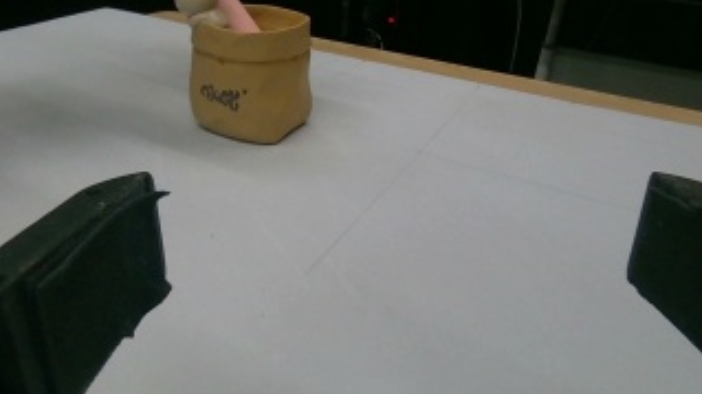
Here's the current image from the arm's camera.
Question: Does a 6 in opening suffice to grasp the small tan pouch-shaped holder across its width?
Answer: Yep.

Question: the depth at the small tan pouch-shaped holder in inches? Answer in a sentence.
Answer: The small tan pouch-shaped holder has a depth from the camera of 11.9 in.

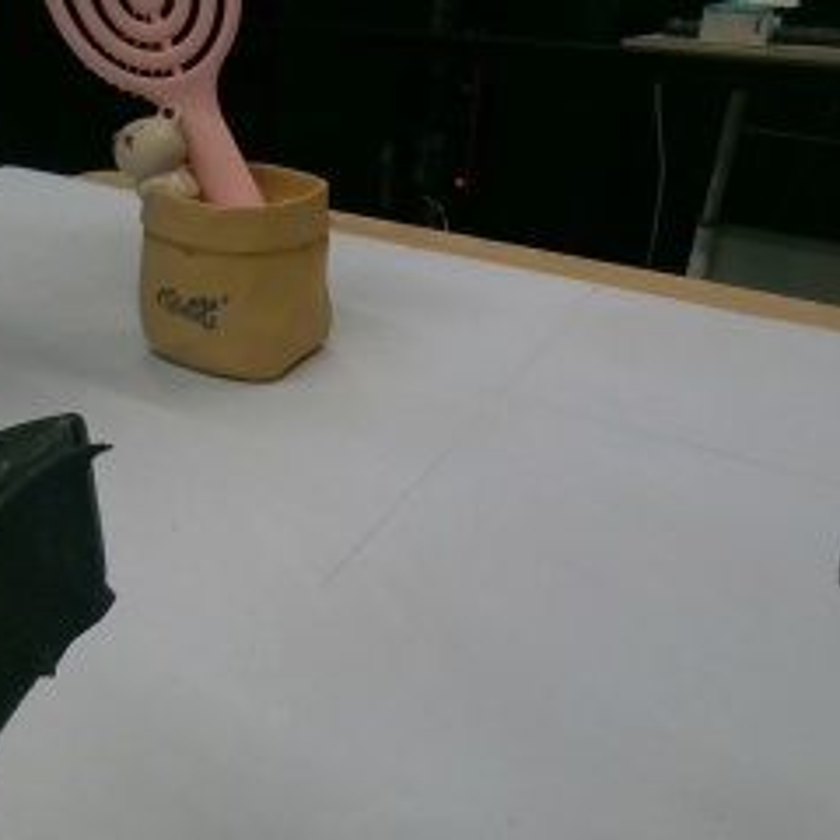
Question: the depth at the small pale figurine in inches? Answer in a sentence.
Answer: The small pale figurine has a depth from the camera of 11.6 in.

